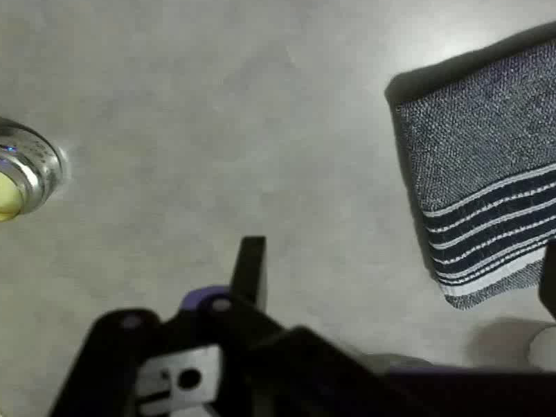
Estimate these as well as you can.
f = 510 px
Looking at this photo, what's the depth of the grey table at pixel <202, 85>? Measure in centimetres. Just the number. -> 47.8
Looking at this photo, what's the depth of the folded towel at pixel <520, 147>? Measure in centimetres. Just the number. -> 46.8
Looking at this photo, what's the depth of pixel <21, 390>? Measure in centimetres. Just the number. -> 74.3
